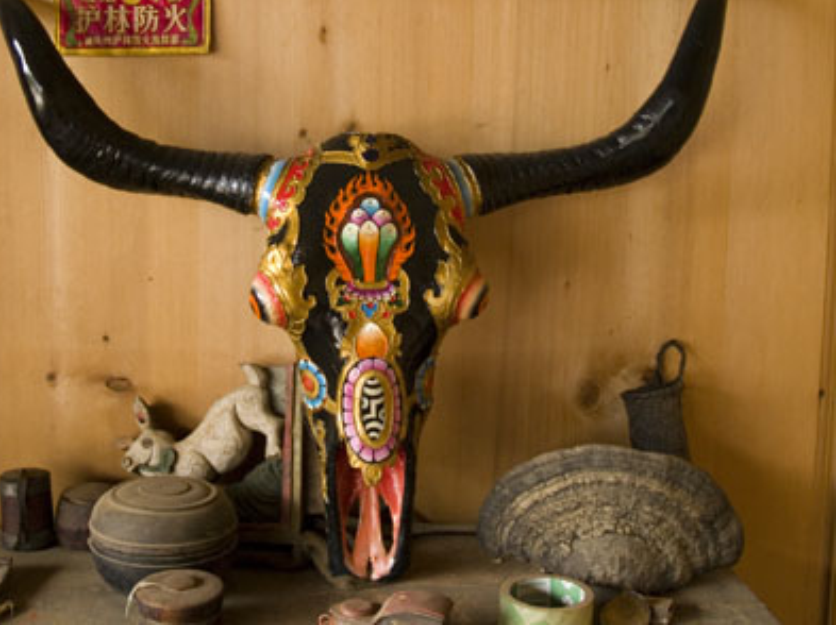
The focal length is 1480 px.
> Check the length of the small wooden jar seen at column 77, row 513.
About 0.08 m
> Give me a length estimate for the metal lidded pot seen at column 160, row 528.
About 0.16 m
